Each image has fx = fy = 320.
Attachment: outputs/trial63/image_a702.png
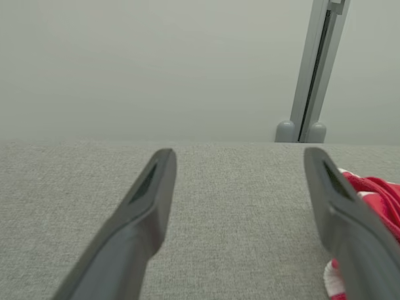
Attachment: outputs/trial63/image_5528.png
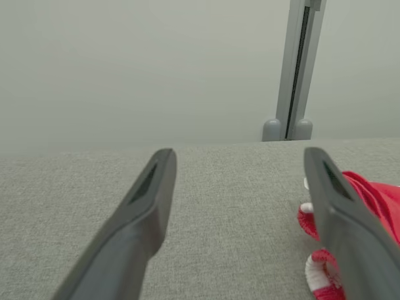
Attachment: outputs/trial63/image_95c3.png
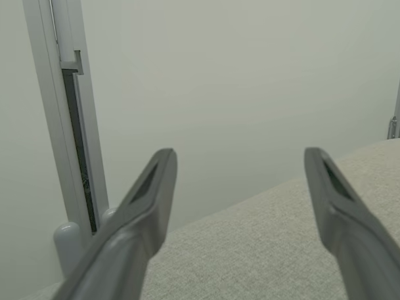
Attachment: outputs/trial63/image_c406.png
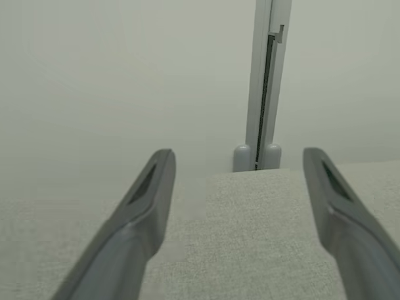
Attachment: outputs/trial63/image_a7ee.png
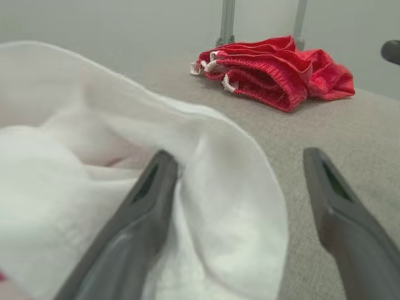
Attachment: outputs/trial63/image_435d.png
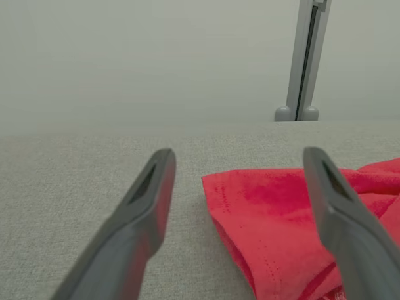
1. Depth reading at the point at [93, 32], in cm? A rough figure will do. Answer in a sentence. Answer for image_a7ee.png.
That's 75 cm.
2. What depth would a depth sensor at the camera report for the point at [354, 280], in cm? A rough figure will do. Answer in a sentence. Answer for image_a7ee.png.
It's about 7 cm away.
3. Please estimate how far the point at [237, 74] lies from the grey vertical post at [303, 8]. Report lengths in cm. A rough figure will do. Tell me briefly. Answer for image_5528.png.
Just about 18 cm.
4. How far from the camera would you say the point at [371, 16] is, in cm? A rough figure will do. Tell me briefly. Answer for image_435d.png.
Somewhere near 66 cm.
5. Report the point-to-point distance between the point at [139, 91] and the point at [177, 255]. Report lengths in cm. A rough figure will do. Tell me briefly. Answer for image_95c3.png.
Straight line: 34 cm.
